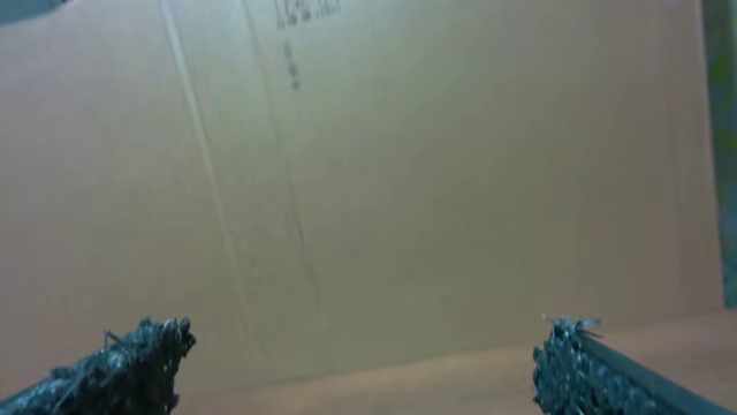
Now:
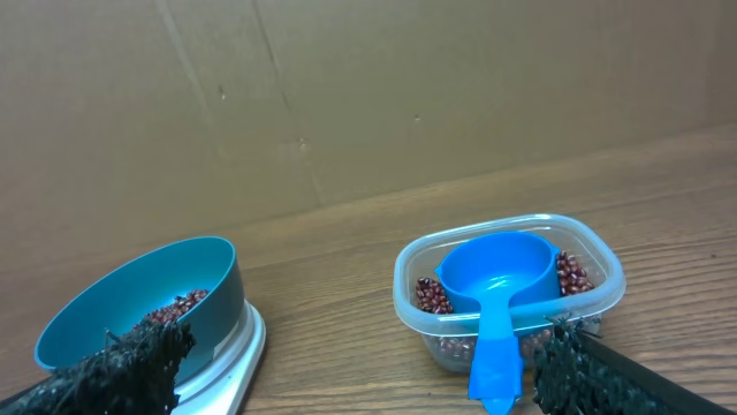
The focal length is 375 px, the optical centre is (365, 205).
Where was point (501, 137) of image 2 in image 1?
[505, 313]
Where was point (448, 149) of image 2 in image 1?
[457, 322]
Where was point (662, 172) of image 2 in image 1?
[657, 361]
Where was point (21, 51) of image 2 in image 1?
[90, 226]
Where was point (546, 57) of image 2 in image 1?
[538, 247]
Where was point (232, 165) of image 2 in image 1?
[256, 329]
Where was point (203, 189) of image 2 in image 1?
[225, 350]
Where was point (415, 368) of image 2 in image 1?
out of view
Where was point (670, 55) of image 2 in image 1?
[644, 249]
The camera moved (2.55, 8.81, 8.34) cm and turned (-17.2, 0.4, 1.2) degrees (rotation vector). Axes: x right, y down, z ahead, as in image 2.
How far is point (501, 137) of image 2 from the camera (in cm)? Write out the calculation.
Same point in image 1: (505, 313)
Lens distortion: small
With the camera's turn undone = (505, 313) rotated by (17.2, -0.4, -1.2) degrees = (498, 195)
Disparity in y = 195 - 137 = 58 px
Pixels from centre = 195 - 205 = -10 px
Depth = (focal length * move down - pixels from centre * move ahead) / disparity = (375 * 8.81 - (-10) * 8.34) / 58 = (3303.75 - (-83.4)) / 58 = 3387.15 / 58 = 58.4 cm
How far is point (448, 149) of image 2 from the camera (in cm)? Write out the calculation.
Same point in image 1: (457, 322)
Lens distortion: small
With the camera's turn undone = (457, 322) rotated by (17.2, -0.4, -1.2) degrees = (451, 204)
Disparity in y = 204 - 149 = 55 px
Pixels from centre = 204 - 205 = -1 px
Depth = (focal length * move down - pixels from centre * move ahead) / disparity = (375 * 8.81 - (-1) * 8.34) / 55 = (3303.75 - (-8.34)) / 55 = 3312.09 / 55 = 60.2 cm
